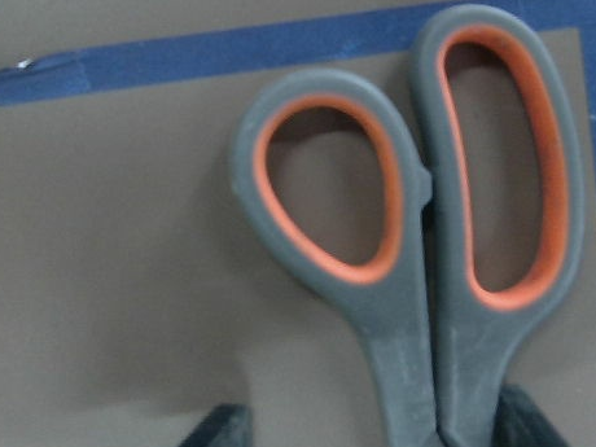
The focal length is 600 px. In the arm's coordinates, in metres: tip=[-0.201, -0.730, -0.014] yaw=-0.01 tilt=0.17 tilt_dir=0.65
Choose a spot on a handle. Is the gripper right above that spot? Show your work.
Handle: pixel (483, 325)
Spot straight below the gripper: (362, 415)
Gap right in the image ~ 0.023 m
Gap up in the image ~ 0.028 m
Image right, in the arm's axes = (cos(yaw), sin(yaw)) = (cos(-0.01), sin(-0.01)) = (1.000, -0.010)
Image up, in the arm's axes = (-sin(yaw), cos(yaw)) = (0.010, 1.000)
Move = gap right * image right + gap up * image up = 0.023 * (1.000, -0.010) + 0.028 * (0.010, 1.000) = (0.023, 0.028) m
New position = tip + move = (-0.201, -0.730) + (0.023, 0.028) = (-0.178, -0.702) m
Length of the move = sqrt(0.023**2 + 0.028**2) = 0.036 m
Lined up (within 0.02 m)? 0.036 >= 0.02, so no
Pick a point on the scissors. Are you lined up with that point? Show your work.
Scissors: pixel (437, 378)
Spot straight below the gripper: (362, 415)
Gap right in the image ~ 0.013 m
Gap up in the image ~ 0.016 m
Image right, in the arm's axes = (cos(yaw), sin(yaw)) = (cos(-0.01), sin(-0.01)) = (1.000, -0.010)
Image up, in the arm's axes = (-sin(yaw), cos(yaw)) = (0.010, 1.000)
Move = gap right * image right + gap up * image up = 0.013 * (1.000, -0.010) + 0.016 * (0.010, 1.000) = (0.013, 0.016) m
New position = tip + move = (-0.201, -0.730) + (0.013, 0.016) = (-0.188, -0.714) m
Length of the move = sqrt(0.013**2 + 0.016**2) = 0.021 m
Lined up (within 0.02 m)? 0.021 >= 0.02, so no
